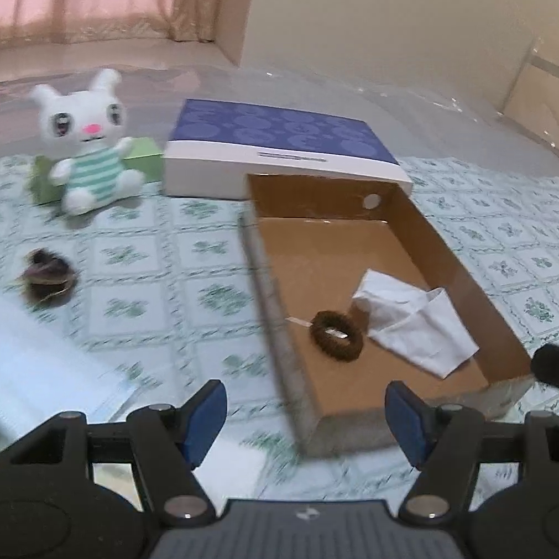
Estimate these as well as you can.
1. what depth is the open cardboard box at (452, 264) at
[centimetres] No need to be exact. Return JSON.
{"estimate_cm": 45}
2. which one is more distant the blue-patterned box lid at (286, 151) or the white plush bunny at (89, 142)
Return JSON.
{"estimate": "blue-patterned box lid"}
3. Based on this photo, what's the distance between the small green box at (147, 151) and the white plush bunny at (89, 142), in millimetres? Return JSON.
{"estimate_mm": 119}
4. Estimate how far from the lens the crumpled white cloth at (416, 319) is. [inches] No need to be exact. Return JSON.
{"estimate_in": 16}
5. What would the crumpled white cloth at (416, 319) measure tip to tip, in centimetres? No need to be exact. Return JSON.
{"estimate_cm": 14}
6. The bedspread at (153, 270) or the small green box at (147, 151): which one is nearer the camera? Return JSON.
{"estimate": "bedspread"}
